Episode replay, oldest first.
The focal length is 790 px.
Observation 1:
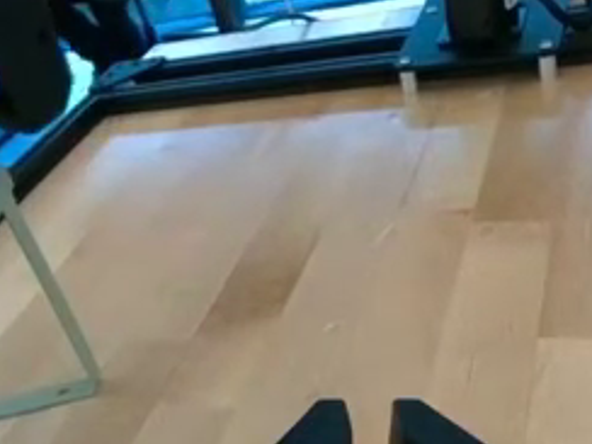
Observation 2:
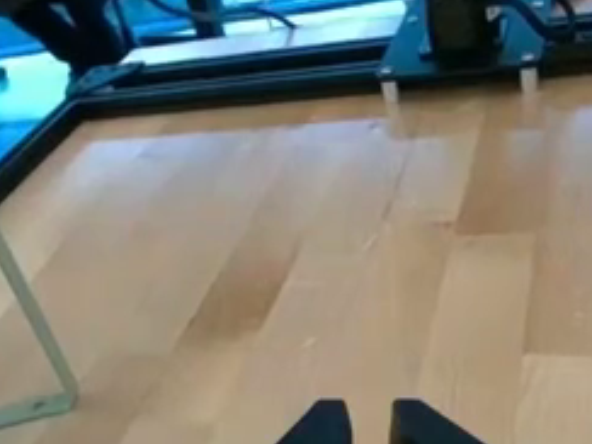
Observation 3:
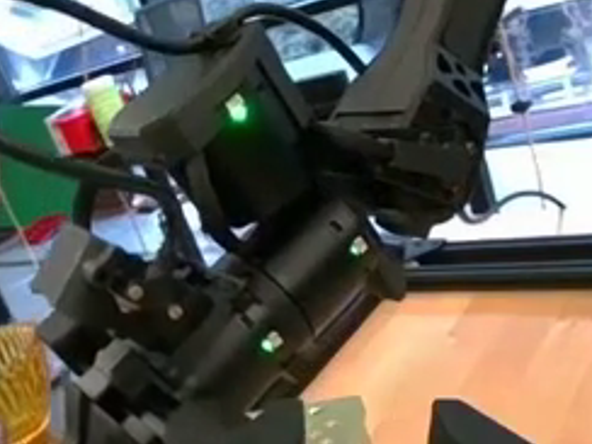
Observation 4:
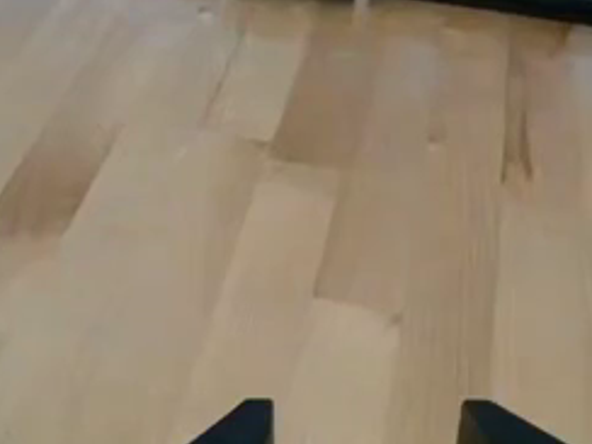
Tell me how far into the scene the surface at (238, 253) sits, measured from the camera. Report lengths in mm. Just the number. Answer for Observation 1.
516
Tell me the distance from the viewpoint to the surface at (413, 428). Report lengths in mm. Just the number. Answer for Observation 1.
93
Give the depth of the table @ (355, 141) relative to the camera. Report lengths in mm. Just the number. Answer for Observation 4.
514
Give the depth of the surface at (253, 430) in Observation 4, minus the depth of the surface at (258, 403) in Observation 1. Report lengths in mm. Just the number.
-301
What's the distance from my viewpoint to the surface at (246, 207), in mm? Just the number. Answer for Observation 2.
563
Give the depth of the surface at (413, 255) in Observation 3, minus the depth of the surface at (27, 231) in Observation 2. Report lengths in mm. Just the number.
262
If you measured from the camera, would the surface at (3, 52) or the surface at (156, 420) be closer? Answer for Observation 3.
surface at (156, 420)
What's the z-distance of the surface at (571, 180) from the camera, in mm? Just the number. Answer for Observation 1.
492
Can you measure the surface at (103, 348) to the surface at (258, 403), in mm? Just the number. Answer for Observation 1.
121
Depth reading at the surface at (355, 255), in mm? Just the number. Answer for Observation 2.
482
